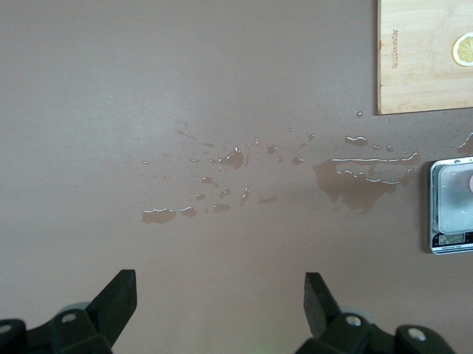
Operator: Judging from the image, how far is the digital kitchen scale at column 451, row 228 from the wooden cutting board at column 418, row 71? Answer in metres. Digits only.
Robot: 0.321
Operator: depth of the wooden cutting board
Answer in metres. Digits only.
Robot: 0.546
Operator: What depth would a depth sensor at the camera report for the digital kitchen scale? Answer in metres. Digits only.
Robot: 0.576
